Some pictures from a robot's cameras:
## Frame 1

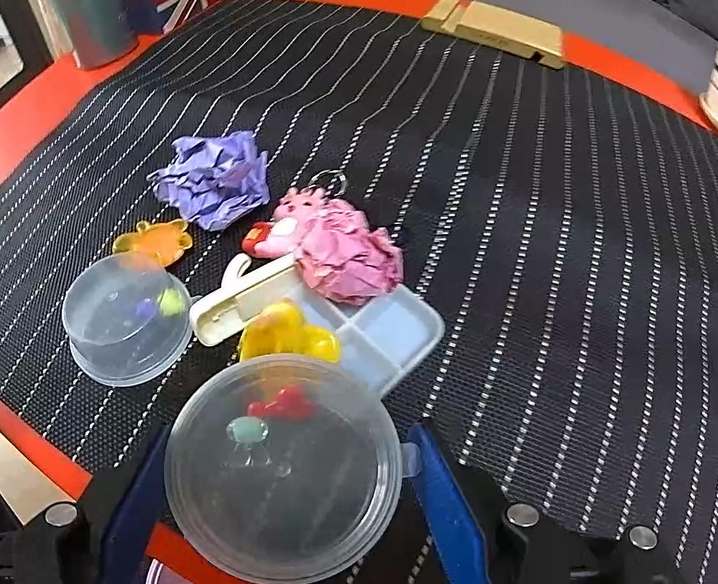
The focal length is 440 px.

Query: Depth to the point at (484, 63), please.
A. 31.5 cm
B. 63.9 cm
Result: A.
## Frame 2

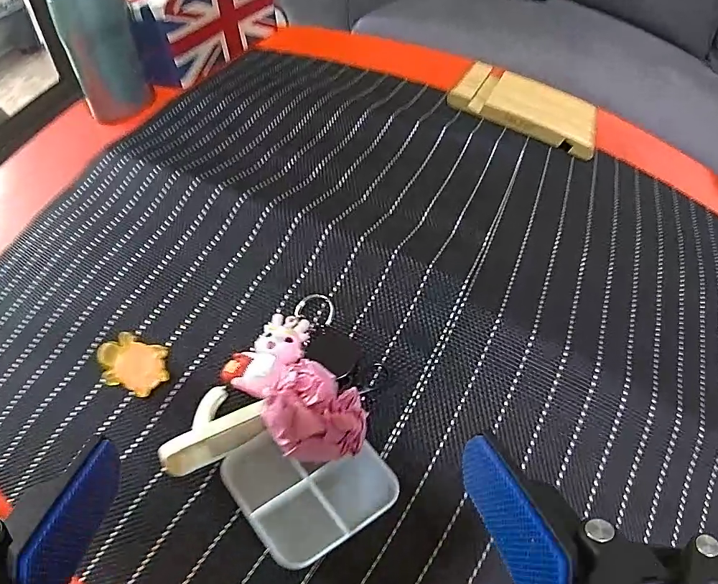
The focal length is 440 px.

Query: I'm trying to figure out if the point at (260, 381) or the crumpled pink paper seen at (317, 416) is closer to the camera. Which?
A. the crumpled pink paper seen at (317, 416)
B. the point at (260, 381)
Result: A.
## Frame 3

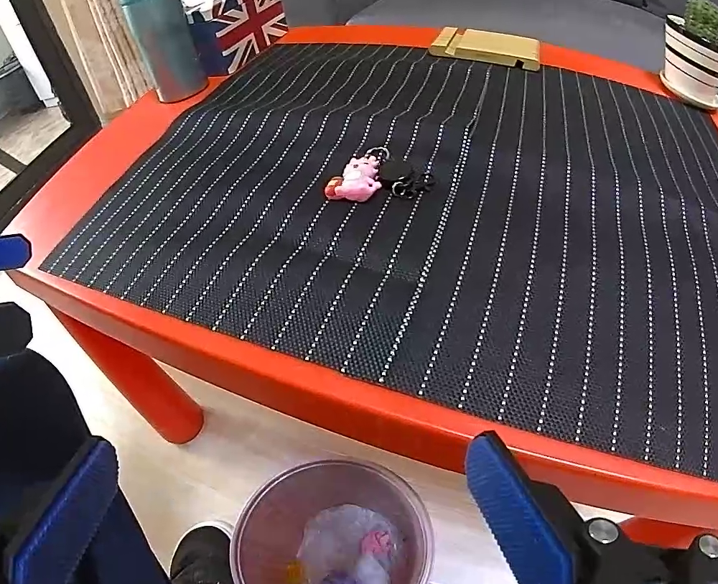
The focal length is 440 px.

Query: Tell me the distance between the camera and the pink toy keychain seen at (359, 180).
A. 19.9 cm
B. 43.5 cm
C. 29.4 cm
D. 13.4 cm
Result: C.
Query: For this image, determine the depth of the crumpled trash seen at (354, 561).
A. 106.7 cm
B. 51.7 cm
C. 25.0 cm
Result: B.
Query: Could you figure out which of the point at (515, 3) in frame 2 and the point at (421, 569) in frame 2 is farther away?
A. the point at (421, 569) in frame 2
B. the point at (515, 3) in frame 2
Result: B.
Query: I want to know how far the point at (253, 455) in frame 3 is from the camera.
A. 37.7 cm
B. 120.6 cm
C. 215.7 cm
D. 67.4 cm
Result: D.
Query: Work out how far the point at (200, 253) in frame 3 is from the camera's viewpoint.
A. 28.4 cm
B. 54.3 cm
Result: A.
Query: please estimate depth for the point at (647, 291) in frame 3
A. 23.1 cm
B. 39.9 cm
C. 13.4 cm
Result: A.
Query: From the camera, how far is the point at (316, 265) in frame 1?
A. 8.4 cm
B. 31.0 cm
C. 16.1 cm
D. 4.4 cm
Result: C.
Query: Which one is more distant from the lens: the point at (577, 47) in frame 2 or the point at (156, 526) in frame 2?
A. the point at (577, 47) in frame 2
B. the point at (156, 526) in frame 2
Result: A.
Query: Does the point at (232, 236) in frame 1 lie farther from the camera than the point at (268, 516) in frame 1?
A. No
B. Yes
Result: B.
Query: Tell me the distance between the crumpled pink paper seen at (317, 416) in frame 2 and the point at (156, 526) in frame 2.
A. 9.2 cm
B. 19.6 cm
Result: A.
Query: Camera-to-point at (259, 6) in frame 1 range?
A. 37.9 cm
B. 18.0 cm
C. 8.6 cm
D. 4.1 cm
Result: A.
